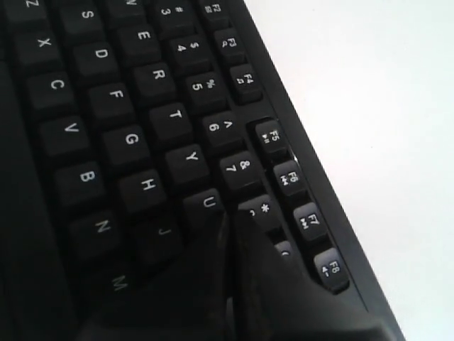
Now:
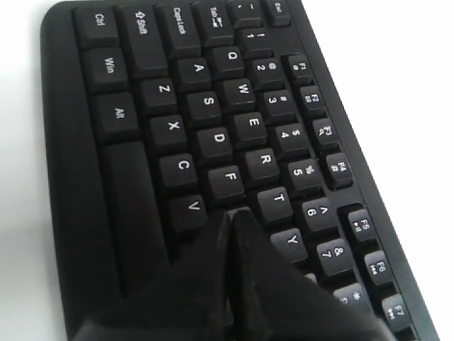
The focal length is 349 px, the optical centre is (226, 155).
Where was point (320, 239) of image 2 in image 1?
[225, 155]
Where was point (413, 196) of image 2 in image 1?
[340, 114]
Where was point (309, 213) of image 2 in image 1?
[211, 128]
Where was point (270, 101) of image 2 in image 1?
[162, 12]
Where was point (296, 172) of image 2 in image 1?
[194, 87]
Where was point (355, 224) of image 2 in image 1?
[264, 136]
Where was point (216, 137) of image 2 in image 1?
[96, 52]
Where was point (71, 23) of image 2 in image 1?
out of view
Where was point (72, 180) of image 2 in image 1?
out of view
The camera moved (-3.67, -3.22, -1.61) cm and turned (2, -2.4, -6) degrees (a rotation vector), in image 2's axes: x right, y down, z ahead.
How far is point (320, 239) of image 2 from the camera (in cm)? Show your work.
Same point in image 1: (225, 155)
Lens distortion: small
With the camera's turn undone = (225, 155) rotated by (-2, 2.4, 6) degrees = (239, 168)
Disparity in x = 239 - 320 = -81 px
Pixels from centre = 239 - 226 = 13 px
Depth = (focal length * move right - pixels from centre * move ahead) / disparity = (349 * (-3.67) - 13 * (-1.61)) / (-81) = (-1280.83 - (-20.93)) / (-81) = -1259.9 / (-81) = 15.6 cm
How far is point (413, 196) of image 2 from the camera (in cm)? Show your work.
Same point in image 1: (340, 114)
Lens distortion: small
With the camera's turn undone = (340, 114) rotated by (-2, 2.4, 6) degrees = (359, 139)
Disparity in y = 139 - 196 = -57 px
Pixels from centre = 139 - 155 = -16 px
Depth = (focal length * move down - pixels from centre * move ahead) / disparity = (349 * (-3.22) - (-16) * (-1.61)) / (-57) = (-1123.78 - 25.76) / (-57) = -1149.54 / (-57) = 20.2 cm
